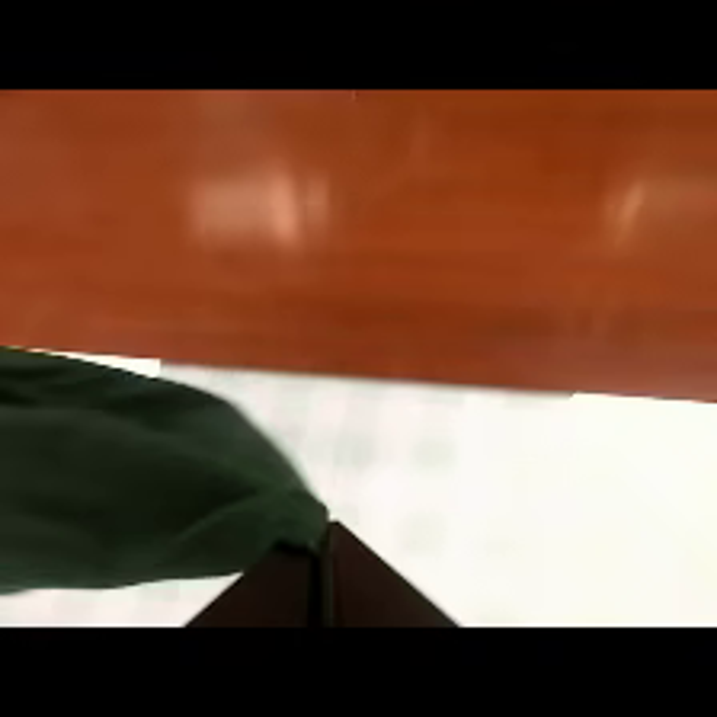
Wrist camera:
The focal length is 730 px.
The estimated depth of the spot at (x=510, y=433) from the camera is 0.708 metres.
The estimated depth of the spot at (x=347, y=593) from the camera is 0.151 metres.
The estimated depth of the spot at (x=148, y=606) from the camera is 0.674 metres.
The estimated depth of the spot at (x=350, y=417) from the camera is 0.743 metres.
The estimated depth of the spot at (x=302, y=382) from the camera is 0.771 metres.
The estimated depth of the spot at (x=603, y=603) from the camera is 0.621 metres.
